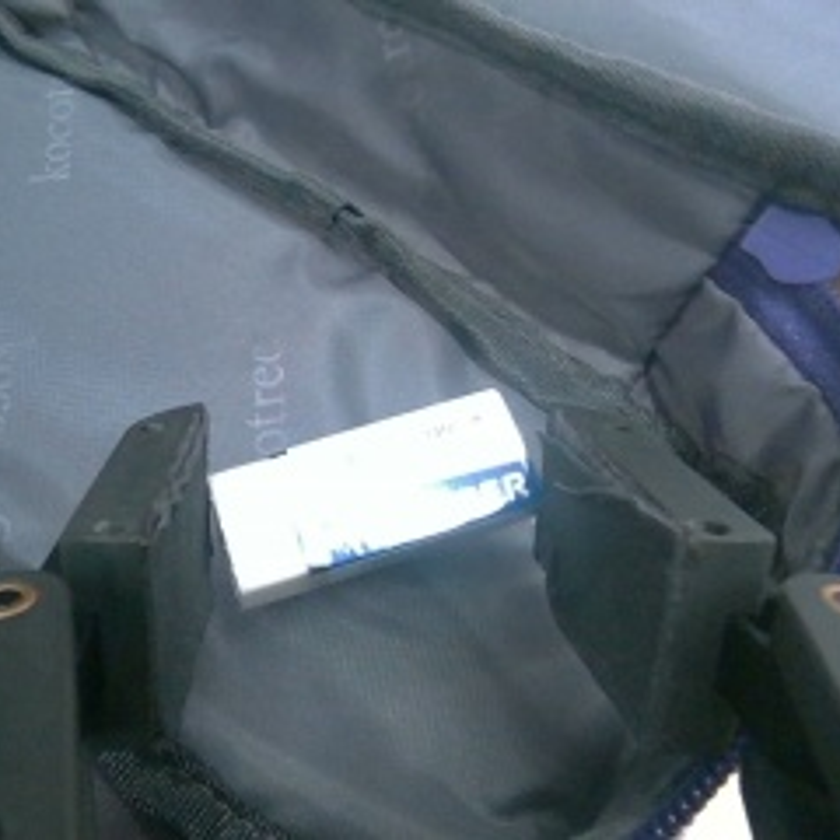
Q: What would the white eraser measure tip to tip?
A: 41 millimetres
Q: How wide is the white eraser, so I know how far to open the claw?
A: 17 millimetres
